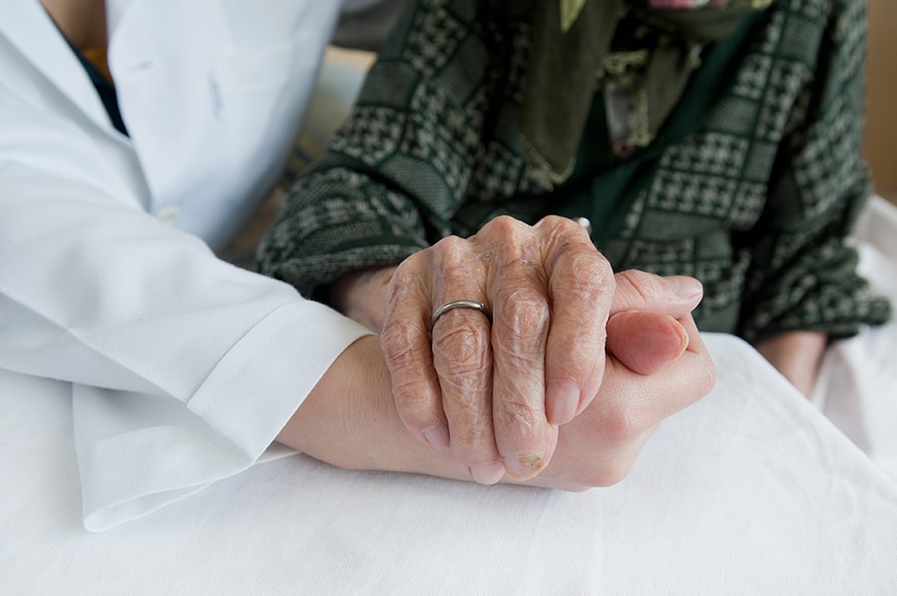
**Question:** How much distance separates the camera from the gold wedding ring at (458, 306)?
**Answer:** 38.0 centimetres

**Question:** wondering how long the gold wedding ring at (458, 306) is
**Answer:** 2.0 centimetres

